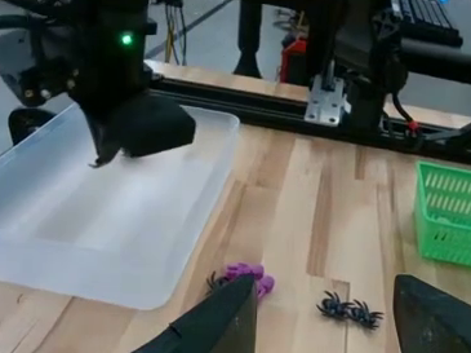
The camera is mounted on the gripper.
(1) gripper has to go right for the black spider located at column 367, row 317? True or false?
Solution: True
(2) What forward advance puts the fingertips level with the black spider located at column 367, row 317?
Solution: About 21.4 centimeters
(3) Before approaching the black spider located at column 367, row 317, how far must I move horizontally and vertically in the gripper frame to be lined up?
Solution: Right: 5.7 centimeters, down: 14.7 centimeters
